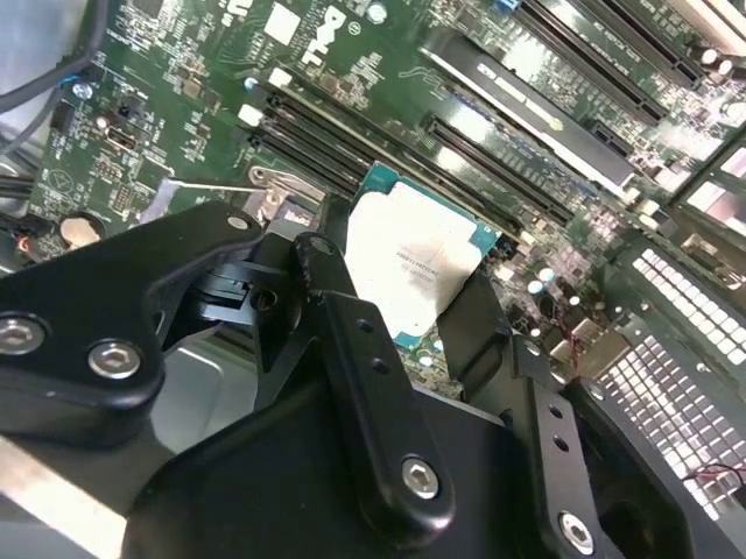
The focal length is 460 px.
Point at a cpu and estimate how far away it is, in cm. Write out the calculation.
Pixel: (414, 271)
Endpoints: (350, 213), (456, 293)
Apparent size = sqrt((456 - 350)^2 + (293 - 213)^2) = 133 px
True size: about 4.2 cm
Distance from the camera = focal length * true size / apparent size = 460 * 4.2 / 133 = 14.5 cm
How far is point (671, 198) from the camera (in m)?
0.243
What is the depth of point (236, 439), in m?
0.063
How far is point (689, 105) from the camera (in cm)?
21.9
